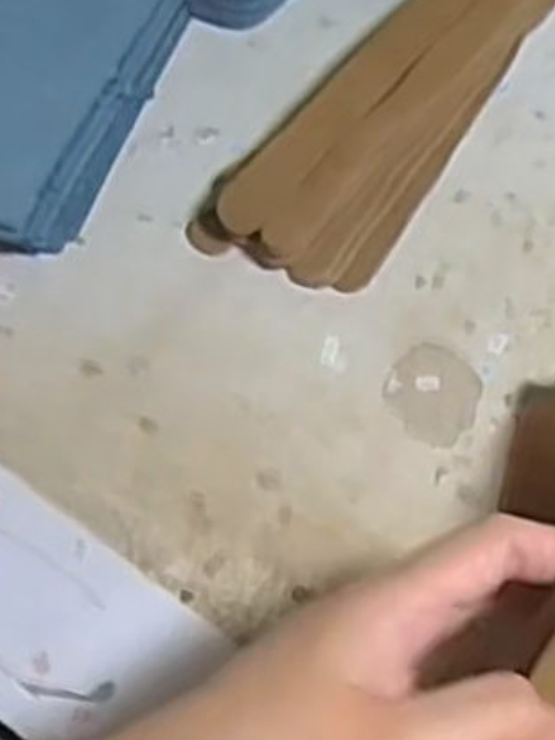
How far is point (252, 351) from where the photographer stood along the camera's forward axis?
42.3cm

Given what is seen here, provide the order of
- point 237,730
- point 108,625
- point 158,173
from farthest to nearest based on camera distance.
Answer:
1. point 158,173
2. point 108,625
3. point 237,730

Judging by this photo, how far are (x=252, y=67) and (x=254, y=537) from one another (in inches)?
7.18

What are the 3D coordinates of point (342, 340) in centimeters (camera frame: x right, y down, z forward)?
(2.1, -0.9, 42.3)

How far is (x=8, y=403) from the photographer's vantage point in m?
0.419

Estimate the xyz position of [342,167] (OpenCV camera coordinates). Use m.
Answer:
(0.022, -0.068, 0.438)

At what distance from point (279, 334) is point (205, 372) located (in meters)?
0.028

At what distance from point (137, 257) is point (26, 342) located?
0.156 ft

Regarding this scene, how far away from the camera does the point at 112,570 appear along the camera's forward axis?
389 millimetres

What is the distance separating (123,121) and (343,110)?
79 millimetres

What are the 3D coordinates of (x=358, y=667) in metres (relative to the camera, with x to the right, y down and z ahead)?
(0.018, 0.065, 0.279)

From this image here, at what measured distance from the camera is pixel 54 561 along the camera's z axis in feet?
1.284

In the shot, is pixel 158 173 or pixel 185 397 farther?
pixel 158 173

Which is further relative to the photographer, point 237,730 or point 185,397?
point 185,397

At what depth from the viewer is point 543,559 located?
1.044 ft

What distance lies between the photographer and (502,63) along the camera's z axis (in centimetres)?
46.9

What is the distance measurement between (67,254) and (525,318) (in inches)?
6.14

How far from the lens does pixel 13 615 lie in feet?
1.260

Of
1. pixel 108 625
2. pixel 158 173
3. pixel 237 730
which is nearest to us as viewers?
pixel 237 730

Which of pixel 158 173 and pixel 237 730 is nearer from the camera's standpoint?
pixel 237 730

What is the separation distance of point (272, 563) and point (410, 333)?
9.1 centimetres

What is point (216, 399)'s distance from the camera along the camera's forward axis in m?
0.415

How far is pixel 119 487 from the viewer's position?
40.2 centimetres
